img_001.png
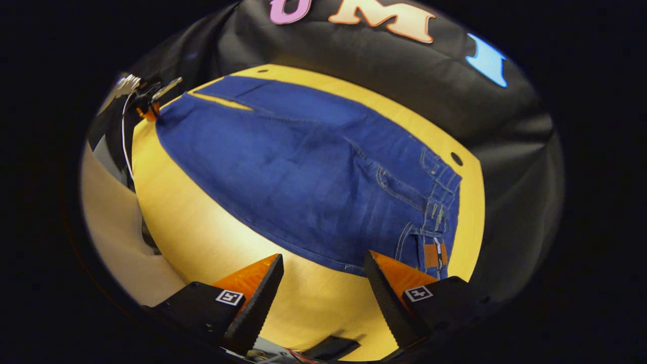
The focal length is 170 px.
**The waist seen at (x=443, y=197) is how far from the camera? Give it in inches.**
approximately 9.6 inches

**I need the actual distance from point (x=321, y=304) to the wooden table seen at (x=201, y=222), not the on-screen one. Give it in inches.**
approximately 8.3 inches

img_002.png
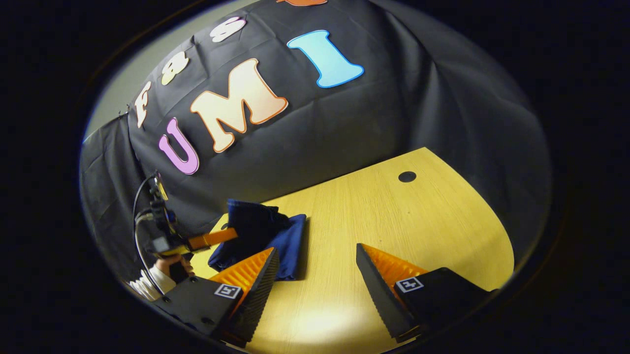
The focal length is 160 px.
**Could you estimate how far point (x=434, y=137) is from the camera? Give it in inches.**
approximately 20.5 inches

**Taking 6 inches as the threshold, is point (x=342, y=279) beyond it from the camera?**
yes

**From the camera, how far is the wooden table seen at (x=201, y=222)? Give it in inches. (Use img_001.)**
approximately 7.4 inches

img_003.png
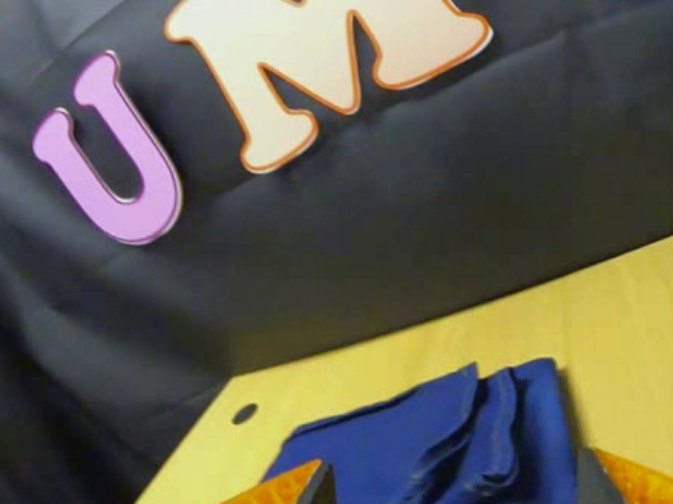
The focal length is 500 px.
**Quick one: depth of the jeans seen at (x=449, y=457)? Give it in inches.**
approximately 15.2 inches

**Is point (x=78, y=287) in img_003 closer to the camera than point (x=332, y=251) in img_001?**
no

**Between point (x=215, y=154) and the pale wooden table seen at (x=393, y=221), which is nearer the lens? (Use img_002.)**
the pale wooden table seen at (x=393, y=221)

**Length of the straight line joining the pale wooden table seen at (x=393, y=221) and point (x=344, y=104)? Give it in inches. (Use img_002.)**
approximately 17.8 inches

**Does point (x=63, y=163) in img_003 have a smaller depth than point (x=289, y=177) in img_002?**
no

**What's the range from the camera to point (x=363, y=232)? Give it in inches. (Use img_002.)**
approximately 14.6 inches

